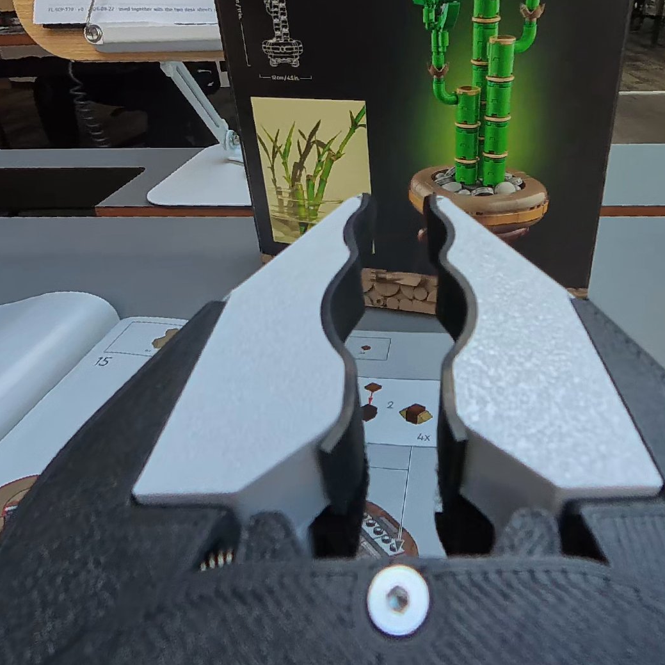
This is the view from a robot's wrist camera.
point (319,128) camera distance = 254 millimetres.
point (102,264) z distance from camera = 382 millimetres.
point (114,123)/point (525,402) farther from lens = Point (114,123).
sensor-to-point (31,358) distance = 281 millimetres.
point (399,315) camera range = 297 millimetres.
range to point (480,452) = 71 millimetres.
